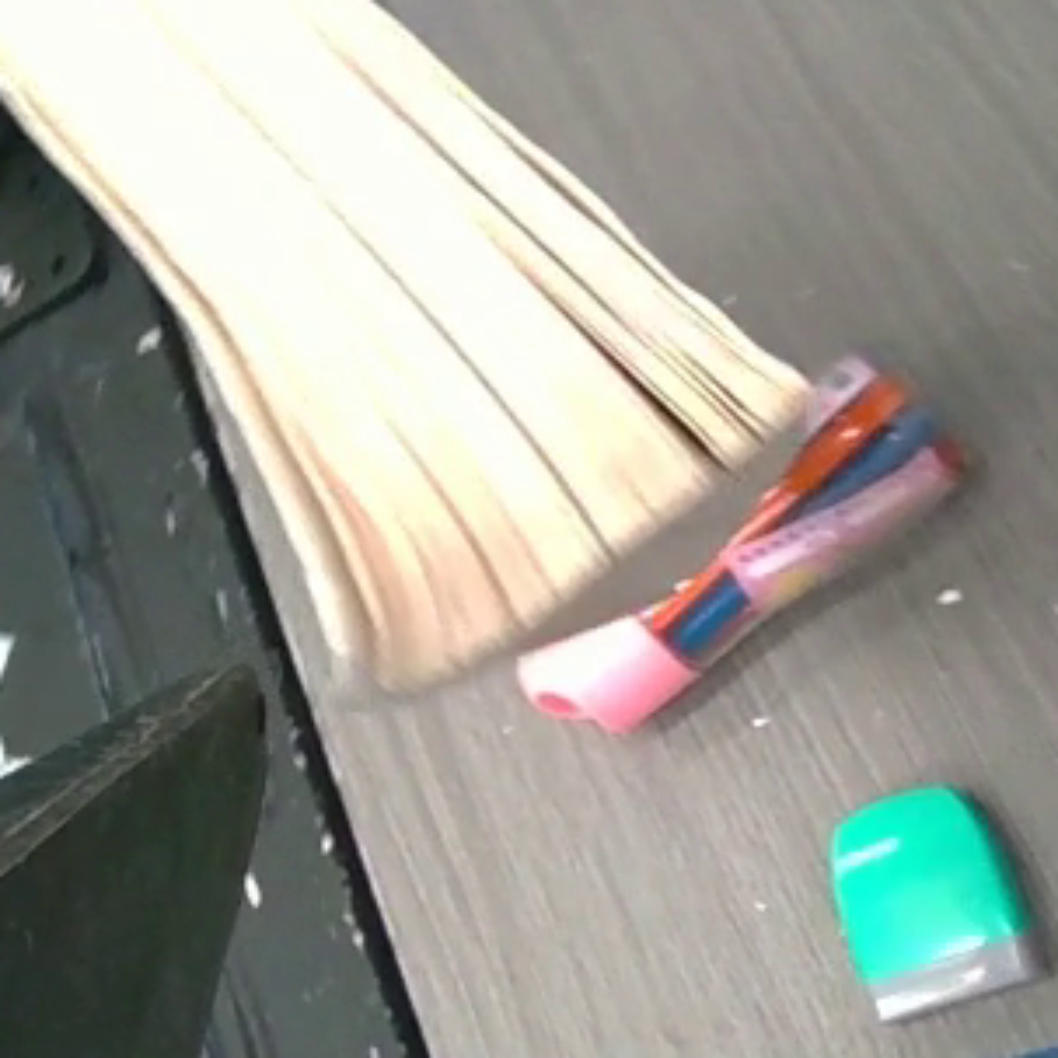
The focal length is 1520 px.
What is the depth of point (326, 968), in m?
0.448
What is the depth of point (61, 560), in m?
0.521
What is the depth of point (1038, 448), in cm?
41.3
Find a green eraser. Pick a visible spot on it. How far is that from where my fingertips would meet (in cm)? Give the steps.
Where the fingertips would meet: at (658, 721), depth ≈ 14.9 cm
Green eraser: at (934, 913), depth ≈ 37.0 cm
Ahead = object depth − fingertip depth = 37.0 − 14.9 = 22.1 cm
Right of the fingertips ≈ 6.3 cm
Down from the fingertips ≈ 7.2 cm
Total distance = √(ahead² + right² + down²) = √(22.1² + 6.3² + 7.2²) = 24.1 cm
